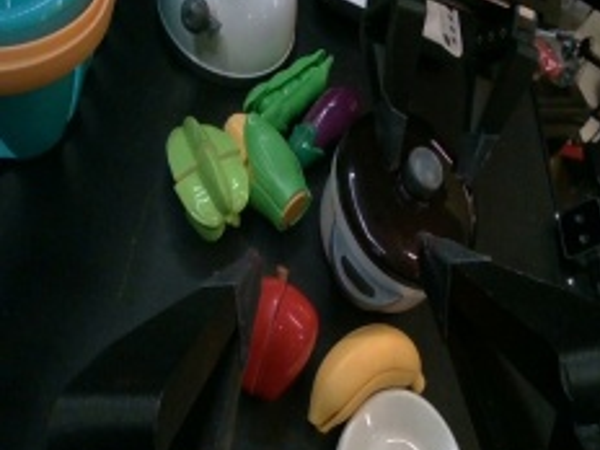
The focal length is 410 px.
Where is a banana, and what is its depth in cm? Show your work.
Location: (373, 358)
Edges: (313, 391), (414, 349)
Apparent size = √((414 − 313)² + (391 − 349)²) = 109 px
True size ≈ 7.2 cm
Distance = focal length × true size / apparent size = 410 × 7.2 / 109 = 27.1 cm
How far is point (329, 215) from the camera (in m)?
0.283
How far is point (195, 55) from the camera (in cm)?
30.9
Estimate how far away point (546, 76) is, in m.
0.851
